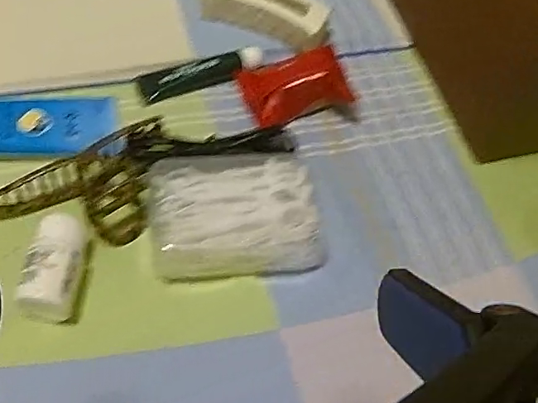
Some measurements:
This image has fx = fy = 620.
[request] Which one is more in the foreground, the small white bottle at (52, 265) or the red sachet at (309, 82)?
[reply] The small white bottle is closer to the camera.
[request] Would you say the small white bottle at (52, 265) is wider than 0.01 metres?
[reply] yes
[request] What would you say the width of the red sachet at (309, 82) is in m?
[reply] Just about 0.034 metres.
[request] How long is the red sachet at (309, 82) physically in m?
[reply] It comes to about 0.062 metres.
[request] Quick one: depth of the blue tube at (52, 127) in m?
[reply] I'd estimate 0.351 metres.
